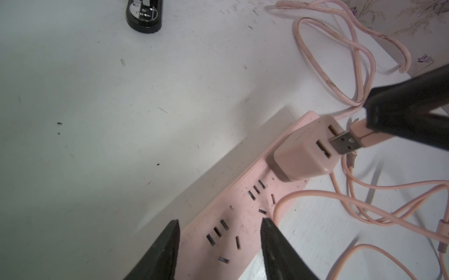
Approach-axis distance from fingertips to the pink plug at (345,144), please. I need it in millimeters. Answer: Estimated 26 mm.
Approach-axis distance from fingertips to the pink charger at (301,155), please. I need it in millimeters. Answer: Estimated 24 mm.
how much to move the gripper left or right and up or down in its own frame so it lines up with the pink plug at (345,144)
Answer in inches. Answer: The alignment correction needed for the pink plug at (345,144) in the gripper's own frame is 3.1 in to the right and 1.5 in up.
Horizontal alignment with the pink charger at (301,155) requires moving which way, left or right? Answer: Right!
